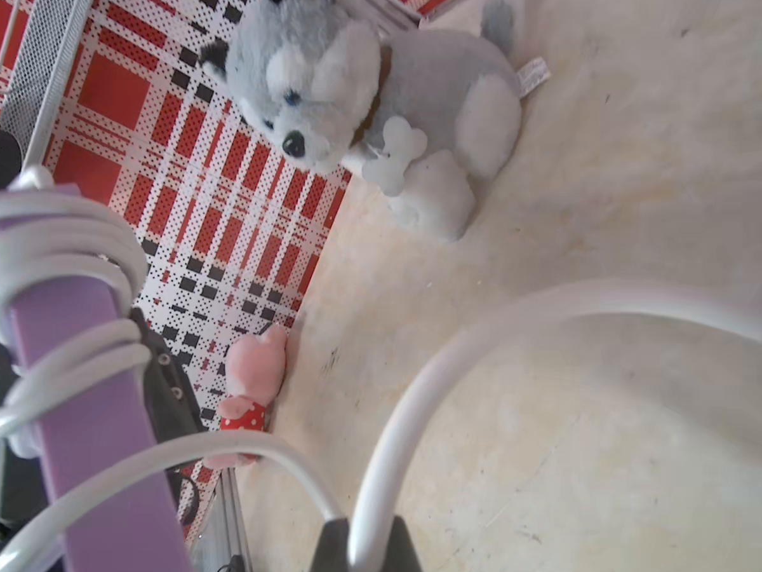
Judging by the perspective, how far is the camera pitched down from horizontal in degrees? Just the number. 27
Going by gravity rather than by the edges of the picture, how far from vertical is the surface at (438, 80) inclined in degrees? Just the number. 9
